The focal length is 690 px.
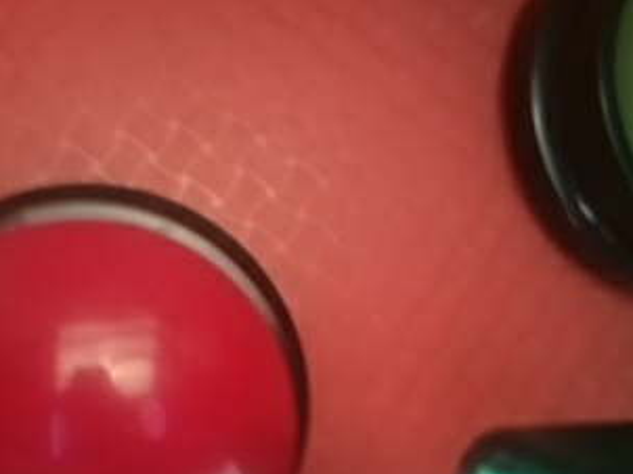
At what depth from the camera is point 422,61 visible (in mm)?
149

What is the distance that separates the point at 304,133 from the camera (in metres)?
0.14

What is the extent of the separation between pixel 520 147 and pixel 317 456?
0.252 ft

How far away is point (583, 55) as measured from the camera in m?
0.14

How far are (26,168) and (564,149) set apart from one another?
0.10 meters

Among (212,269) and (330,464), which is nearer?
(212,269)

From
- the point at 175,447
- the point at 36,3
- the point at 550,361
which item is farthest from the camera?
the point at 550,361

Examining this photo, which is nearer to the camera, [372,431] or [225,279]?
[225,279]

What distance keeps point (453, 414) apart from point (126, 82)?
0.304ft

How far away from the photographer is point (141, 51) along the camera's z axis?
0.13 m

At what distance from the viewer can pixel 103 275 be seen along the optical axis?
0.320 feet

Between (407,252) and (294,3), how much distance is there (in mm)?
55

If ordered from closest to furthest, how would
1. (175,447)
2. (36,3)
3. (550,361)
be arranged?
(175,447)
(36,3)
(550,361)

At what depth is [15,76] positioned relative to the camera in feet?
0.40

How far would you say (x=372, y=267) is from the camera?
0.14 m

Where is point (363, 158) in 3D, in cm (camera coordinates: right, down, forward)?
(0.9, -1.6, 14.3)

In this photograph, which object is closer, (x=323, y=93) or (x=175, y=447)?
(x=175, y=447)

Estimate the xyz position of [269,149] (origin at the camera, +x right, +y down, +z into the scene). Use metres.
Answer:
(-0.009, -0.017, 0.137)

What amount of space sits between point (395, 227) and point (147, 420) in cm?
6.8

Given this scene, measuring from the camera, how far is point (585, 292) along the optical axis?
0.514ft

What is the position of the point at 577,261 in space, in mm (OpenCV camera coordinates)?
(56, 5, 156)

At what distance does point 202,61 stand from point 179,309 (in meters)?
0.06

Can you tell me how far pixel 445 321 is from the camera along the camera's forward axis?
0.478ft
